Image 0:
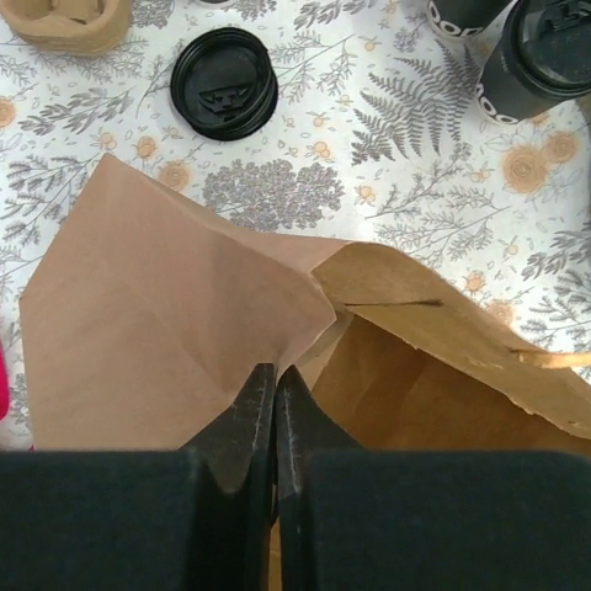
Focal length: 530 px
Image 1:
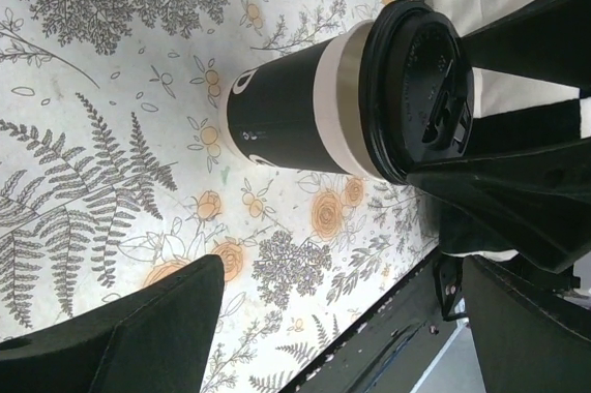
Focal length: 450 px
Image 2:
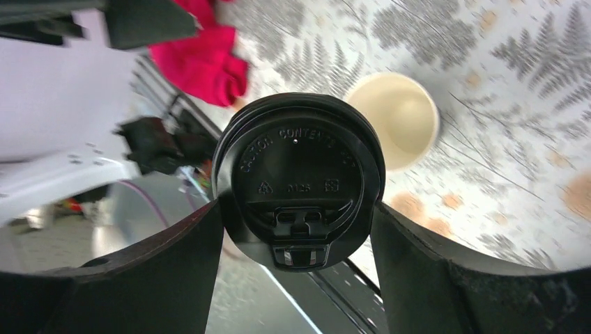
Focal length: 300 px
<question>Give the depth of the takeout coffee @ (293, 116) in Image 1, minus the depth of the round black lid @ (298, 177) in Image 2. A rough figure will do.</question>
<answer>100 mm.</answer>
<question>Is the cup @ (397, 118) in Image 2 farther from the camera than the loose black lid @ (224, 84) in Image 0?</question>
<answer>No.</answer>
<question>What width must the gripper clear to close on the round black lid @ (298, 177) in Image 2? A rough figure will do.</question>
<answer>79 mm.</answer>
